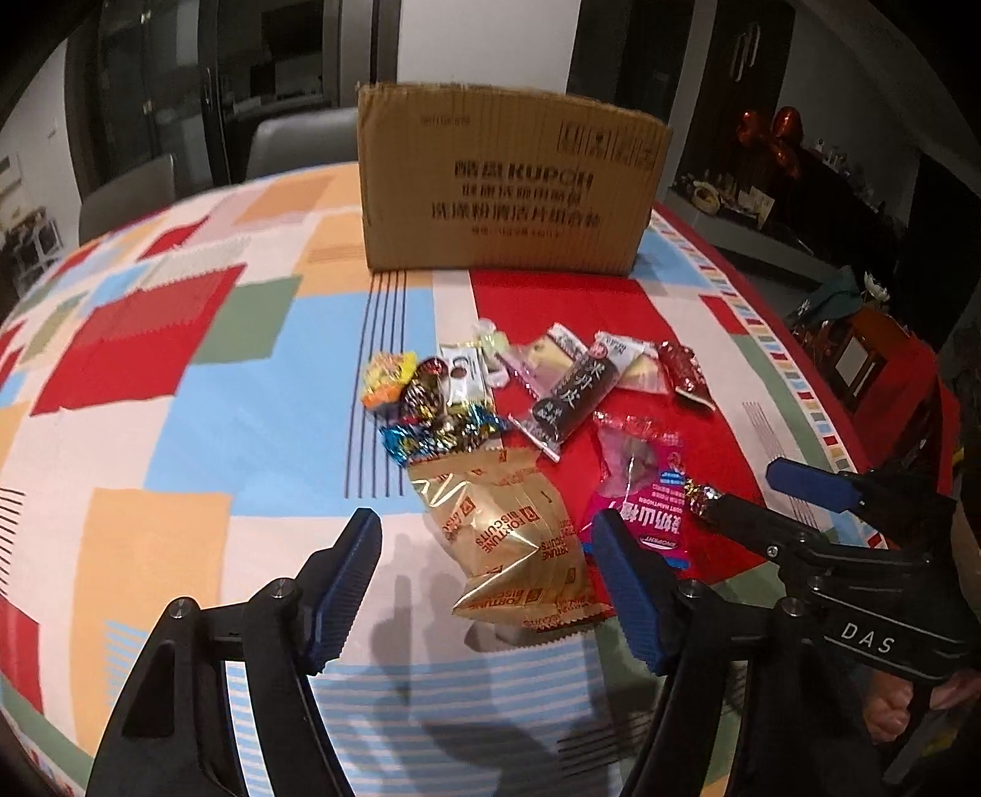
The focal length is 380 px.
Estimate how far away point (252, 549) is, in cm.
14.5
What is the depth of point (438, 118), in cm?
18.8
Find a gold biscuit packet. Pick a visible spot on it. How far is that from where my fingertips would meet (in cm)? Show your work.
Where the fingertips would meet: at (485, 514), depth ≈ 13.1 cm
Gold biscuit packet: at (522, 539), depth ≈ 12.4 cm
Forward = object depth - fingertip depth = 12.4 - 13.1 = -0.7 cm
Right of the fingertips ≈ 1.3 cm
Down from the fingertips ≈ 0.7 cm
Total distance = √(forward² + right² + down²) = √((-0.7)² + 1.3² + 0.7²) = 1.6 cm
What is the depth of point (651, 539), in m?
0.154
